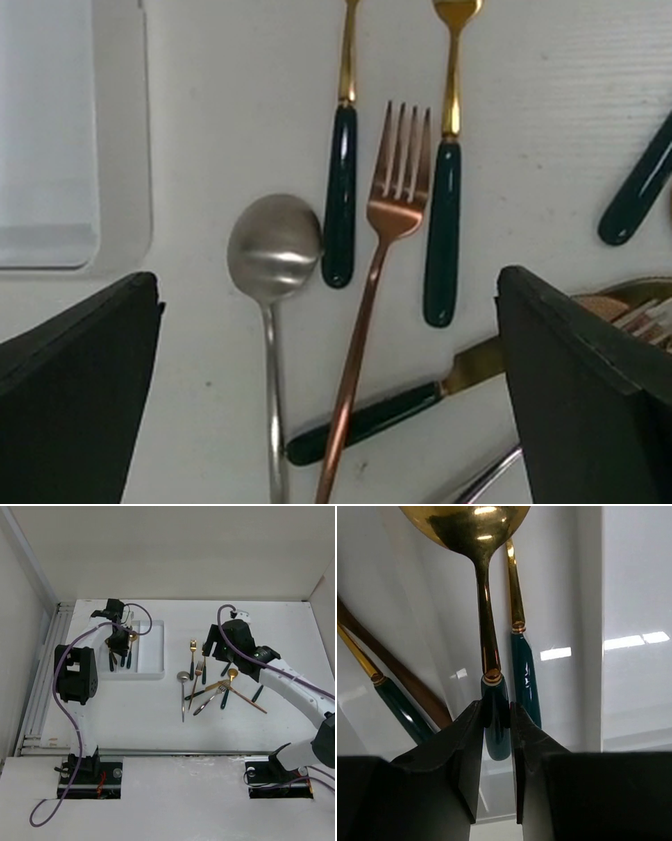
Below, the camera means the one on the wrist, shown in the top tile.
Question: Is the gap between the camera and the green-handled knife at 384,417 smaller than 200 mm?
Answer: no

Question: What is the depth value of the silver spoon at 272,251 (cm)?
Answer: It's about 33.3 cm away.

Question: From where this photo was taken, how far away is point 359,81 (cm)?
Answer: I'd estimate 32.2 cm.

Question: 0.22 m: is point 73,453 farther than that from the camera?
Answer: no

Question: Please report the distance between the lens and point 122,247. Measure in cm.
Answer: 34.9 cm or so.

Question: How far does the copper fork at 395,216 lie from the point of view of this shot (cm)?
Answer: Roughly 31.7 cm from the viewpoint.

